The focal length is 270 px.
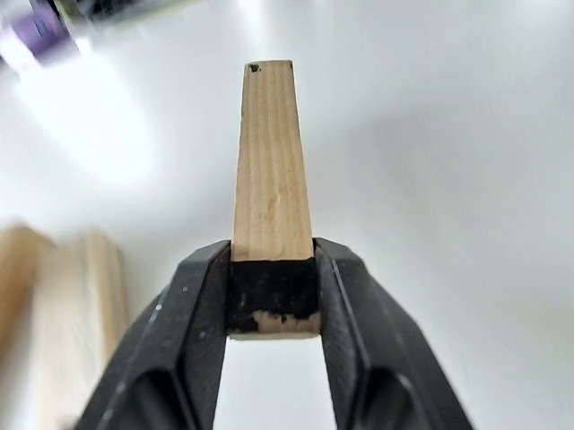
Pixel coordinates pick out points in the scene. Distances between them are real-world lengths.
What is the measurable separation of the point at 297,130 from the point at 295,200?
41 mm

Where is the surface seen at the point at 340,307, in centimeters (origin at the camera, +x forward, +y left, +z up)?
(6.3, -1.4, -1.8)

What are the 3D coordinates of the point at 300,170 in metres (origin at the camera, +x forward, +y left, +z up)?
(0.113, -0.009, 0.025)

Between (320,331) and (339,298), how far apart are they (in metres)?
0.02

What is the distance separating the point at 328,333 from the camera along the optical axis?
0.233 ft

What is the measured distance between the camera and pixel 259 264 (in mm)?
91

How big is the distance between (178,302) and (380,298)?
0.05 metres

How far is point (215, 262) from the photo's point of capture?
7.8 centimetres

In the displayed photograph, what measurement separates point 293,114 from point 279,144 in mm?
22

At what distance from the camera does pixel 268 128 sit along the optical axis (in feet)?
0.41

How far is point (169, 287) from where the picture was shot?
67 millimetres

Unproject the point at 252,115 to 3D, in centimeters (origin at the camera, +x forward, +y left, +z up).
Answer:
(12.9, 1.3, 5.5)

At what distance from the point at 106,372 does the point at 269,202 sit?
0.228 ft

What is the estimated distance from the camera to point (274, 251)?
0.09 m

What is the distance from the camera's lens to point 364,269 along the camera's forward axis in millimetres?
72

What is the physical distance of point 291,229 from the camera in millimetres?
97

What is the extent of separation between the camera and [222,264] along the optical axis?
3.30 inches
